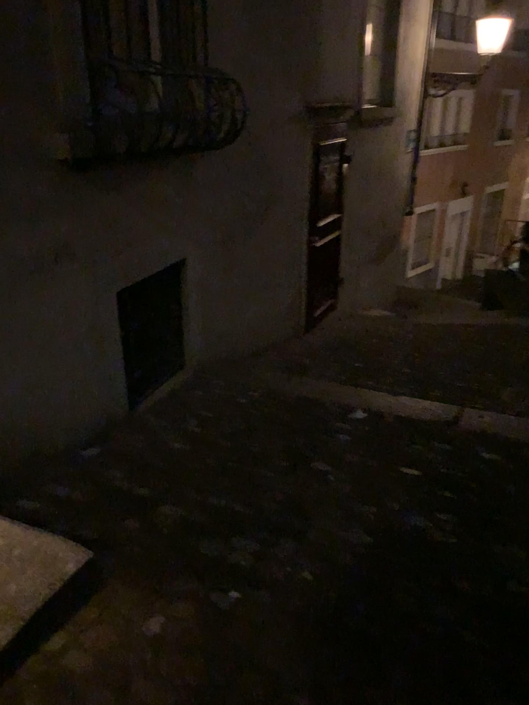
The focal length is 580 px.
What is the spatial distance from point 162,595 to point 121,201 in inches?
73.8

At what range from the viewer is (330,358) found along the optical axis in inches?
181

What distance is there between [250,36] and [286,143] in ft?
3.54

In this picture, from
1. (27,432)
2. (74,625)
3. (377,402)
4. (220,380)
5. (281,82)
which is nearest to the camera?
(74,625)

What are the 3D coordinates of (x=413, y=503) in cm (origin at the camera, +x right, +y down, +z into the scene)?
(62, 66, 243)

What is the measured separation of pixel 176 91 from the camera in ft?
9.01

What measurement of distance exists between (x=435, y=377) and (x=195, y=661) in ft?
10.6

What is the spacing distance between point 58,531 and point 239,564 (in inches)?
24.9

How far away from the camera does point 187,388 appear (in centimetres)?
368

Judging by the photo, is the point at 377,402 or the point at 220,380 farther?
the point at 220,380

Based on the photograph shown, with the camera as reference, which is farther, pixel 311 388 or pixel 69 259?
pixel 311 388

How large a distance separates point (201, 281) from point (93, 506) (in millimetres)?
2026

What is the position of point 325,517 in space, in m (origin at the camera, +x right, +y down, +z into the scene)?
(0.24, 0.68, 2.29)

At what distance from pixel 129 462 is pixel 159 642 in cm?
111

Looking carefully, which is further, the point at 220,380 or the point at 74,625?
the point at 220,380

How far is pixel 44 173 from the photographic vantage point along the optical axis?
2.31m

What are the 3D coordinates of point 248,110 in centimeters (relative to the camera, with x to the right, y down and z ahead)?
(-11, -164, 409)

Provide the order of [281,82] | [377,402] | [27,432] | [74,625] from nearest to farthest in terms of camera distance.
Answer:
[74,625] → [27,432] → [377,402] → [281,82]

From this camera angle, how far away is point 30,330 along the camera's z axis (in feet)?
7.80

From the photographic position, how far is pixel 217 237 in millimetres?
4031

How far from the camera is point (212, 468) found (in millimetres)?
2635

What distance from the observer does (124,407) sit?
321cm

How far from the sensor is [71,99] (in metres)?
2.39
